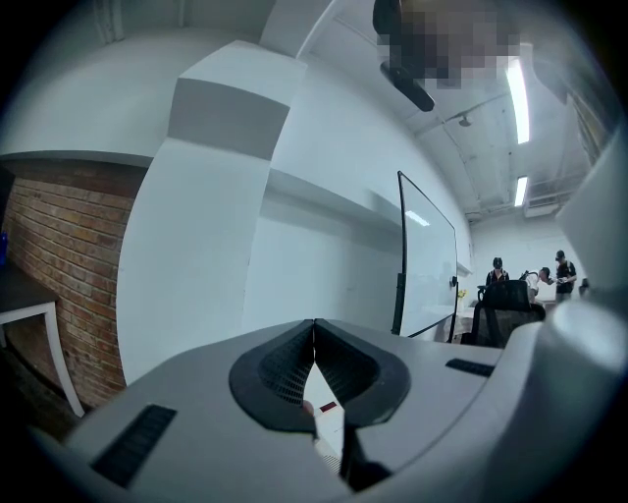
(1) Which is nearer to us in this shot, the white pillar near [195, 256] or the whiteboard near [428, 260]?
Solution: The white pillar
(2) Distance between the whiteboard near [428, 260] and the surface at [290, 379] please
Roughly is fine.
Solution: 1025 mm
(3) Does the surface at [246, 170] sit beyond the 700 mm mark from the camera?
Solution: No
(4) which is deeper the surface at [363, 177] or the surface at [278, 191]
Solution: The surface at [363, 177]
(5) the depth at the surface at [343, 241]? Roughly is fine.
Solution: 823 mm
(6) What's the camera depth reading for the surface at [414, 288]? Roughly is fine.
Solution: 669 mm
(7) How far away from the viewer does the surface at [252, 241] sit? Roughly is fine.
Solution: 431 mm
